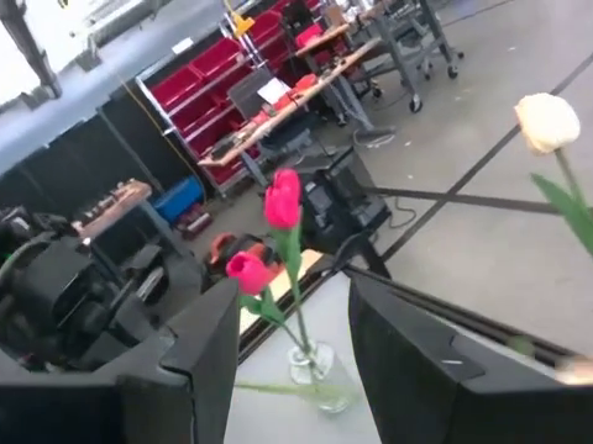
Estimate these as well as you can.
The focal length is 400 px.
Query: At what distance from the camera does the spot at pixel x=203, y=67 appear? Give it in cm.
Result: 427 cm
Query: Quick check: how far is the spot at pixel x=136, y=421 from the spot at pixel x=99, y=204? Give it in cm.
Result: 312 cm
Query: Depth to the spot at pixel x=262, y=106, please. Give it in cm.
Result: 362 cm
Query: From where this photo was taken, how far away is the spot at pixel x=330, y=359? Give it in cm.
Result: 54 cm
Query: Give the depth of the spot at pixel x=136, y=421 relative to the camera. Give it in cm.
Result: 4 cm
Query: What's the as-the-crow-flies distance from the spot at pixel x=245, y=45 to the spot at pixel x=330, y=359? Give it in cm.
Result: 440 cm
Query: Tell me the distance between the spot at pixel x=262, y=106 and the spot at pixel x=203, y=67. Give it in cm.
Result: 115 cm
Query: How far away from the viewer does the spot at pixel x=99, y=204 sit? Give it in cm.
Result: 281 cm
